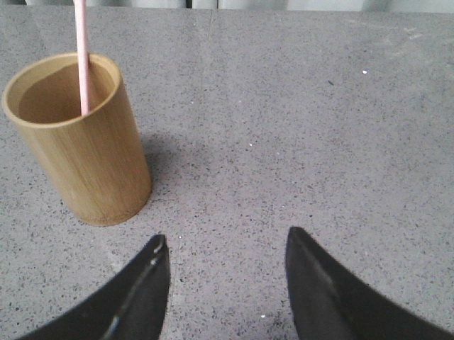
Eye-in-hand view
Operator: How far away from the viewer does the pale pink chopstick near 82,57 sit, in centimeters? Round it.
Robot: About 27 centimeters
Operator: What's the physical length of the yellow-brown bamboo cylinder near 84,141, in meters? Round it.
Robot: About 0.15 meters
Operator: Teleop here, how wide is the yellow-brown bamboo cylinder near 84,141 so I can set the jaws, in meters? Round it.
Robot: About 0.08 meters
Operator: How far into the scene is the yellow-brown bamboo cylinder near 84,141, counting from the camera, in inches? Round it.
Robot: About 9 inches
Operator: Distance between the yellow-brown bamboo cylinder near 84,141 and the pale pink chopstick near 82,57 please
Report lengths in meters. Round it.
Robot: About 0.07 meters
